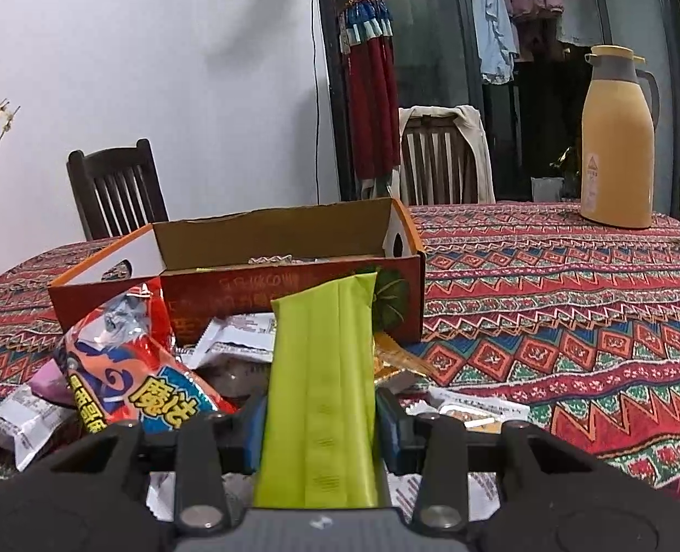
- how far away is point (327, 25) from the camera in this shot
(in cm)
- Looks like 167.5 centimeters.
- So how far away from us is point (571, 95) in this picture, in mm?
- Its depth is about 3069 millimeters.
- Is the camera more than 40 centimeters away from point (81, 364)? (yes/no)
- No.
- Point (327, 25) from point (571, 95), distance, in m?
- ~2.652 meters
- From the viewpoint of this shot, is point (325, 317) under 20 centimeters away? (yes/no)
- Yes.
